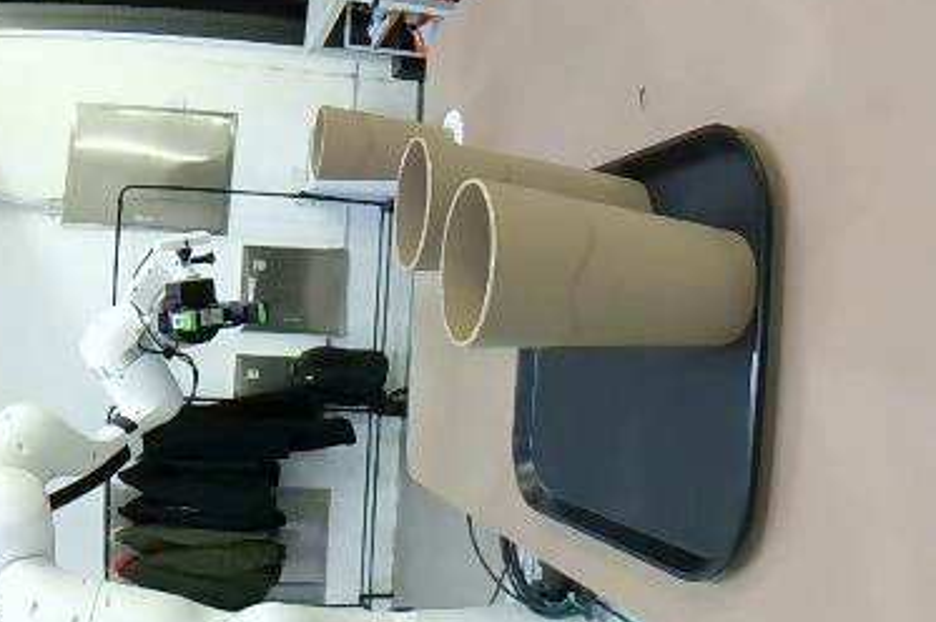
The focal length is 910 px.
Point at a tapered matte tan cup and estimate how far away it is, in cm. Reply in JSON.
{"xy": [545, 269], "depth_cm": 42.1}
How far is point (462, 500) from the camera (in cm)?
96.4
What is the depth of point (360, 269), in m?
4.344
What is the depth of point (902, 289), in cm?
36.2
